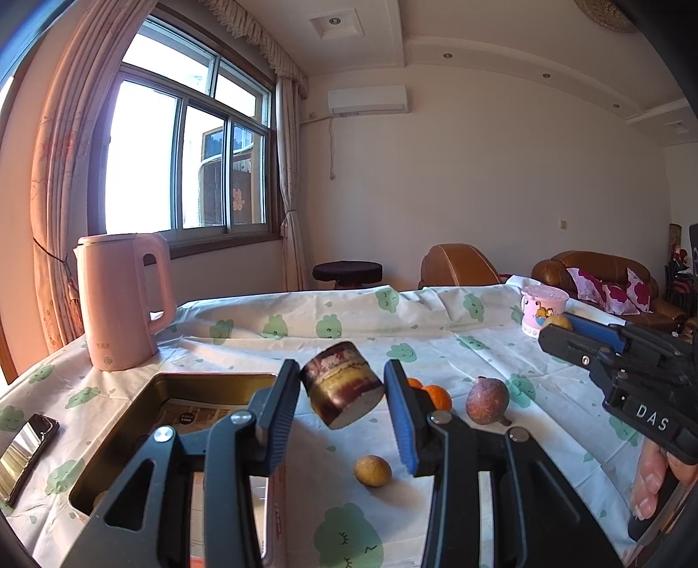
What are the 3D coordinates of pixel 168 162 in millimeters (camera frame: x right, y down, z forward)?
(-993, -786, 1149)

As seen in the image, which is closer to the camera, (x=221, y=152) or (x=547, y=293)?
(x=547, y=293)

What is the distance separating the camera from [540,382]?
10.49 inches

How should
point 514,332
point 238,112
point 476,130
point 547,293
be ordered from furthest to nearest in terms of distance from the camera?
point 476,130 > point 238,112 > point 514,332 > point 547,293

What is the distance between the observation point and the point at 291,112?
2071 millimetres

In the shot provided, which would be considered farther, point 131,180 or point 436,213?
point 436,213

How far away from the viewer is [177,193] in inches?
48.26

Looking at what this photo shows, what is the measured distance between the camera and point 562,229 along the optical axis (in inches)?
79.58

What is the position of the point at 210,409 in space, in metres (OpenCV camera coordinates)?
(-0.146, 0.122, 0.253)

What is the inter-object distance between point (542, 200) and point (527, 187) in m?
0.212

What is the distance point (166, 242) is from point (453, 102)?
2.857 meters

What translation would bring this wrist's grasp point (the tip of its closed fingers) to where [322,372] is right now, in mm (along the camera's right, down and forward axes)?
(-8, -4, -21)

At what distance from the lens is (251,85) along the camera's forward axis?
1.753 m

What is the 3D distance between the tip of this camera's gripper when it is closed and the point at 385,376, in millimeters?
26

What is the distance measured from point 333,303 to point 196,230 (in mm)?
1367

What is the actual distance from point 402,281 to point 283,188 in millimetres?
1440

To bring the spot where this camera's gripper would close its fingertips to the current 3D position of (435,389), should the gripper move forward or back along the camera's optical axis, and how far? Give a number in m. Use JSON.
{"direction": "forward", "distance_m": 0.095}

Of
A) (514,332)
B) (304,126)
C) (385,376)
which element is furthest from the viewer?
(304,126)

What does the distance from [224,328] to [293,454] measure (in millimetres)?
287

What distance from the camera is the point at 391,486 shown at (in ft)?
0.552

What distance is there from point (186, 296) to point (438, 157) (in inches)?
94.78

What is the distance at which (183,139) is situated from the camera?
1166 millimetres

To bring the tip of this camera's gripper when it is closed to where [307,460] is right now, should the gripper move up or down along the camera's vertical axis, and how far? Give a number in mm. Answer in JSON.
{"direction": "down", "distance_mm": 104}

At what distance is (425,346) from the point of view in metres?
0.409

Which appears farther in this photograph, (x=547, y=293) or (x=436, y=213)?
(x=436, y=213)

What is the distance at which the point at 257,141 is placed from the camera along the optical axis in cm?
205.1

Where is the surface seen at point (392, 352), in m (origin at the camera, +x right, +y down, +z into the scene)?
(0.078, 0.081, 0.397)
